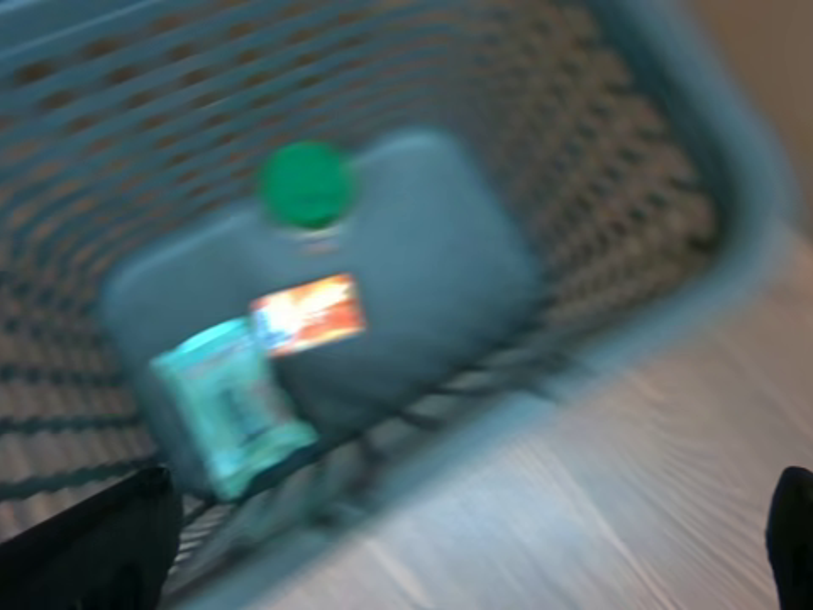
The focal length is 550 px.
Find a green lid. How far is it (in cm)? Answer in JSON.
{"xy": [305, 178], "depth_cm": 41.8}
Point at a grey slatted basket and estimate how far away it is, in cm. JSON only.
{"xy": [576, 185], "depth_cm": 41.7}
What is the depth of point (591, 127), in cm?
37.5
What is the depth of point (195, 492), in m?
0.431
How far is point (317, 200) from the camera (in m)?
0.416
